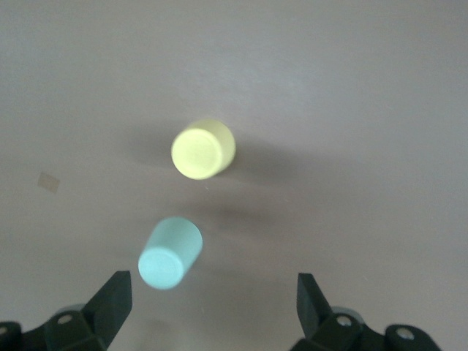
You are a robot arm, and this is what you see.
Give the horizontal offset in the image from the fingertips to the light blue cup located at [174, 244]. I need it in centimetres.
Left 6.4 cm

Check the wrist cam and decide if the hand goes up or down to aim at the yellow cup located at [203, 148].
Up

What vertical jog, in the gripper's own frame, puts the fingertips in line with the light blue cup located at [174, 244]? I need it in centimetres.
Down 4.6 cm

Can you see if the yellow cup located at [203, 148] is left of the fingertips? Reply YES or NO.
YES

